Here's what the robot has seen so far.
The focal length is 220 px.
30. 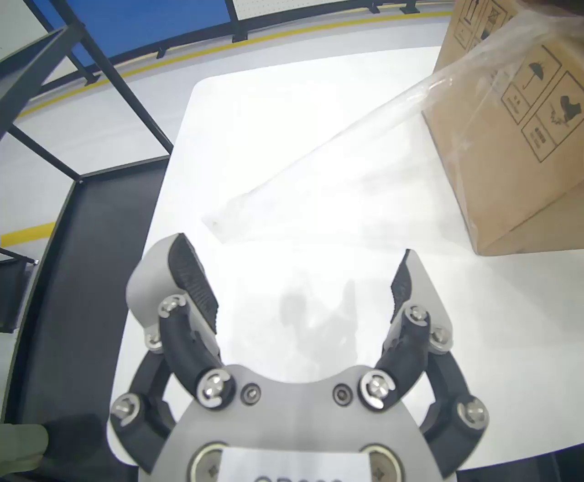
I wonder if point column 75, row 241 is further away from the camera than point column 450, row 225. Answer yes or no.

yes

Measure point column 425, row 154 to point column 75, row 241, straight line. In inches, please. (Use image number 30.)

34.6 inches

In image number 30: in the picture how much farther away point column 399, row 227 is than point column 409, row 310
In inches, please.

5.9 inches

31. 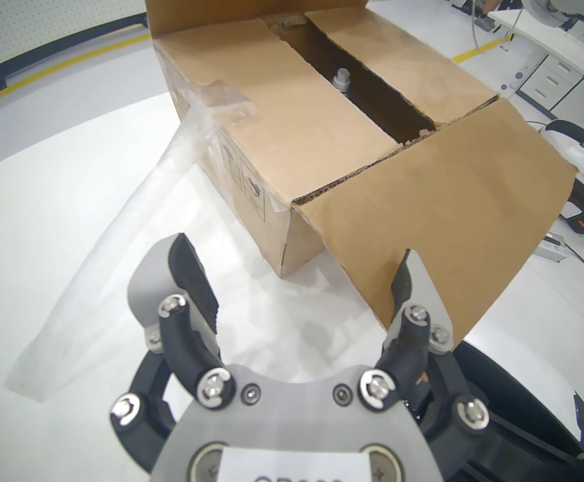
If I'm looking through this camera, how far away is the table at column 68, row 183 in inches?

11.7 inches

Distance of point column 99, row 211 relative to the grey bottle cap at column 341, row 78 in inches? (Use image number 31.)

14.6 inches

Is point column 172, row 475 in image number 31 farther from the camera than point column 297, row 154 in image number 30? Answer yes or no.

no

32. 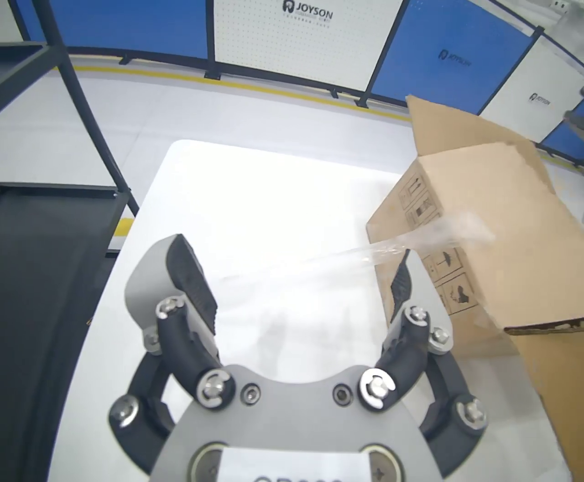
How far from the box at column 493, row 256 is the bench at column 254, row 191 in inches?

14.3 inches

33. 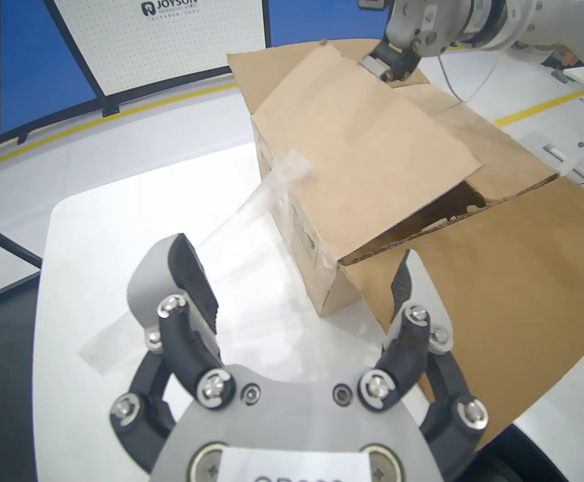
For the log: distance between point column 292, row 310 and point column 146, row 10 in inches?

91.6 inches

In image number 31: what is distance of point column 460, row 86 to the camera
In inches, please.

9.1 inches

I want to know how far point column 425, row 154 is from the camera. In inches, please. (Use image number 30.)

10.7 inches

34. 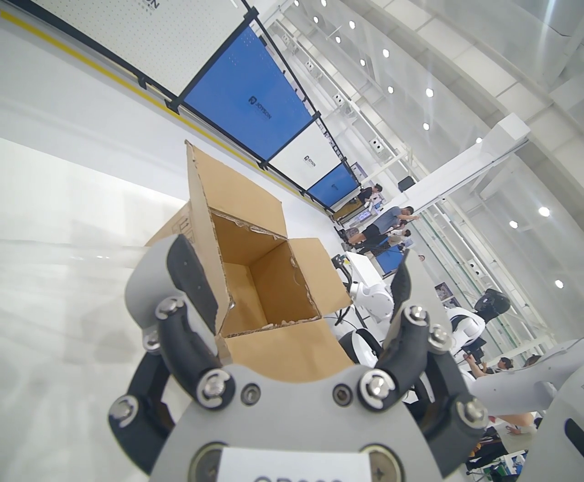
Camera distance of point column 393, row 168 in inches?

256.8 inches

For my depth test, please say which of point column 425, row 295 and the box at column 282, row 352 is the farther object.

the box at column 282, row 352

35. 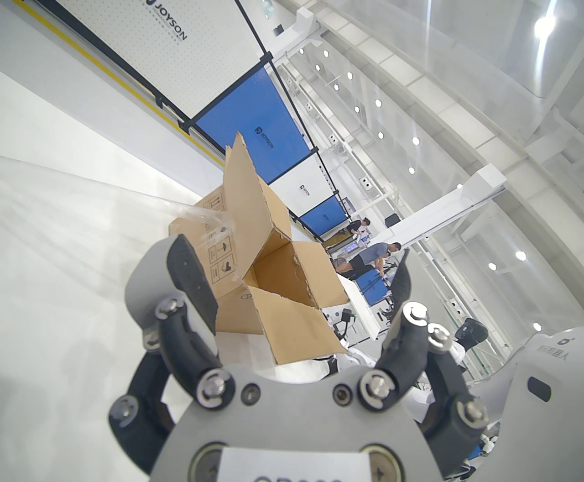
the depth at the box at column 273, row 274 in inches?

25.1 inches

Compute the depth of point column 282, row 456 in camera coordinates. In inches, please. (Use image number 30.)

1.7 inches

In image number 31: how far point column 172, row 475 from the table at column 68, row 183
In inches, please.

16.6 inches

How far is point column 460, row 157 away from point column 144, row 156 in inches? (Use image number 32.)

60.8 inches

